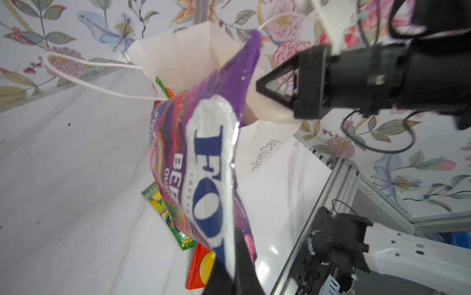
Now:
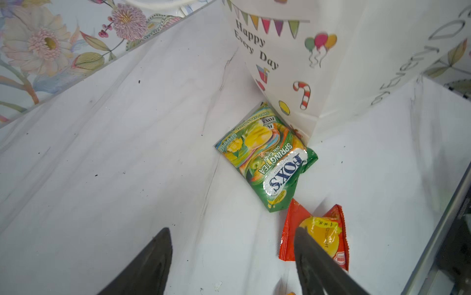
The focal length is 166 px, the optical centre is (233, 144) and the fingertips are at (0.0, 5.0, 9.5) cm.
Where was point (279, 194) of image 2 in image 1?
[190, 235]
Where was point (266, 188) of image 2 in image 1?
[181, 231]
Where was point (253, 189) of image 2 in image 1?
[171, 231]
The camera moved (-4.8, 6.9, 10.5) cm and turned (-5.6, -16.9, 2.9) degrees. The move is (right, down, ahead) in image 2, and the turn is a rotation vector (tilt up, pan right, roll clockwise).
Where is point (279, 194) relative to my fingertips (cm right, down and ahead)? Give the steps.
Same point in image 1: (190, 235)
Lens distortion: small
Corrected for the turn = (190, 235) rotated by (5.6, 16.9, -2.9) degrees = (245, 213)
Shift in x = 245 − 279 = -34 px
Pixels from centre = 245 − 233 = 12 px
Depth = (focal length × move right − pixels from centre × move ahead) / shift = (166 × (-4.8) − 12 × 10.5) / (-34) = (-796.8 − 126) / (-34) = -922.8 / (-34) = 27.1 cm
Right of the camera ≈ 7.5 cm
Down from the camera ≈ 7.7 cm
Offset = (right, down, depth) − fingertips = (7.5, 7.7, 27.1) − (0.0, 5.0, 9.5) = (7.5, 2.7, 17.6) cm
If I closed now, would that point be between the fingertips? no
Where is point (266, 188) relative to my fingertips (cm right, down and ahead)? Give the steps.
Same point in image 1: (181, 231)
Lens distortion: small
Corrected for the turn = (181, 231) rotated by (5.6, 16.9, -2.9) degrees = (236, 209)
Shift in x = 236 − 266 = -30 px
Pixels from centre = 236 − 233 = 3 px
Depth = (focal length × move right − pixels from centre × move ahead) / shift = (166 × (-4.8) − 3 × 10.5) / (-30) = (-796.8 − 31.5) / (-30) = -828.3 / (-30) = 27.6 cm
Right of the camera ≈ 5.5 cm
Down from the camera ≈ 7.0 cm
Offset = (right, down, depth) − fingertips = (5.5, 7.0, 27.6) − (0.0, 5.0, 9.5) = (5.5, 2.0, 18.1) cm
If I closed now, would that point be between the fingertips? no
